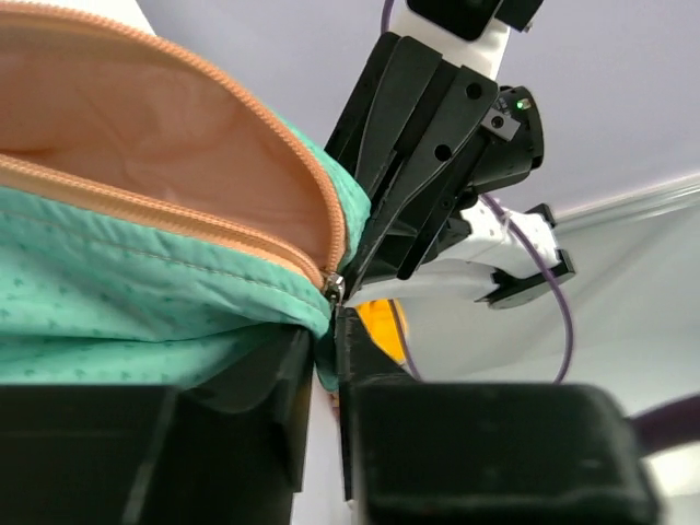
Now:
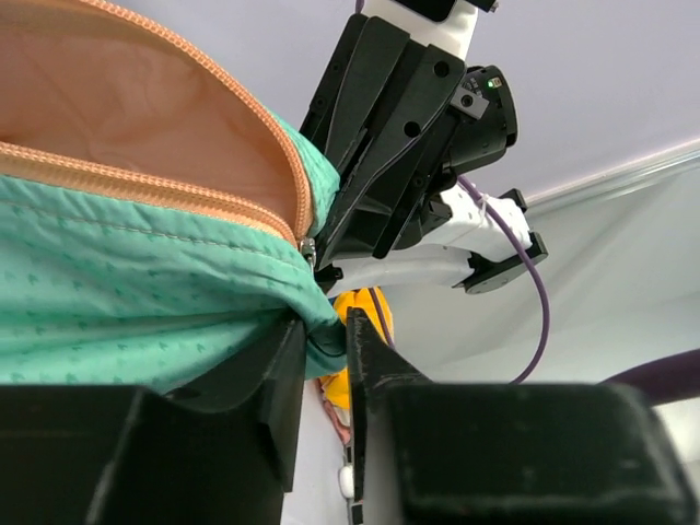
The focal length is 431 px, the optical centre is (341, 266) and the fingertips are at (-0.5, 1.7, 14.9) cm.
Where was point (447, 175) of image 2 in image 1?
[469, 194]
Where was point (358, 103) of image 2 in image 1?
[388, 124]
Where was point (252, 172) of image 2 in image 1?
[285, 198]
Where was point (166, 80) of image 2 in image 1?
[203, 104]
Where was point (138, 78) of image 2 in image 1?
[175, 101]
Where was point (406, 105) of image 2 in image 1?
[437, 128]
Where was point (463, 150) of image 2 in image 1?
[487, 170]
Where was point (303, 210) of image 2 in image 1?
[337, 243]
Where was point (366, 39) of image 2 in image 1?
[398, 59]
